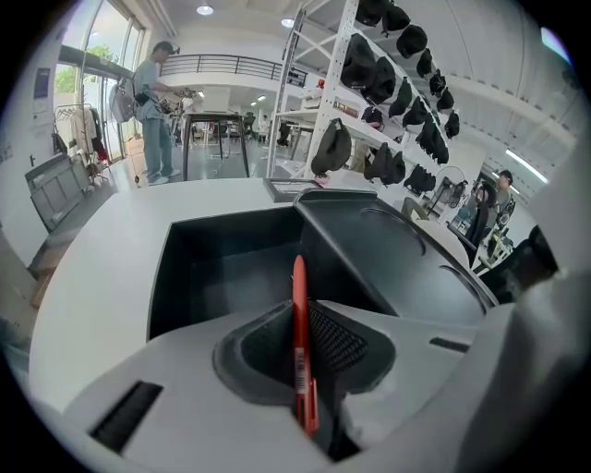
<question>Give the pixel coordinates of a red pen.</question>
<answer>(300, 351)</answer>
